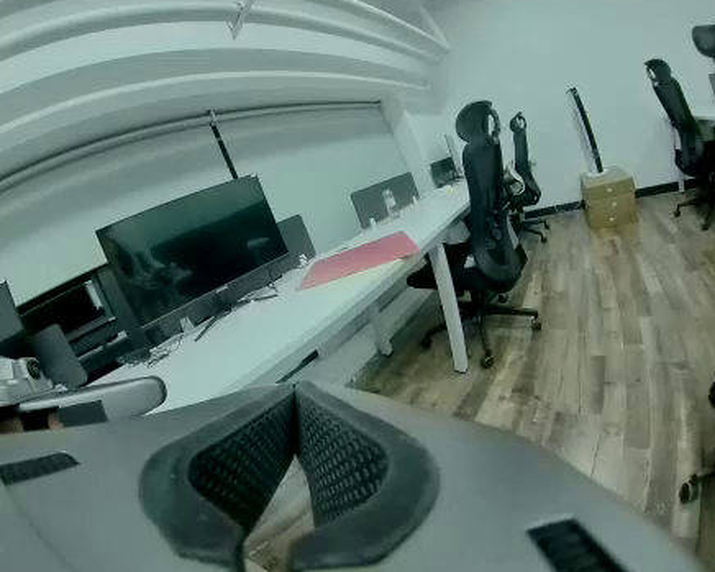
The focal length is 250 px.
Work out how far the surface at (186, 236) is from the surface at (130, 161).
Approximately 71.5 cm.
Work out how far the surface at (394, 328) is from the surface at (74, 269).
Approximately 192.6 cm.
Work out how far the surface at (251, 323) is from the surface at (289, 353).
Approximately 25.2 cm.
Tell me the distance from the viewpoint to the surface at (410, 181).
Approximately 193.9 cm.
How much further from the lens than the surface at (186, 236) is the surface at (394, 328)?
Approximately 112.7 cm.
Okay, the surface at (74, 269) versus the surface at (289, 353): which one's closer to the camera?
The surface at (289, 353).
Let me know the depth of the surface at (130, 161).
Approximately 80.6 cm.
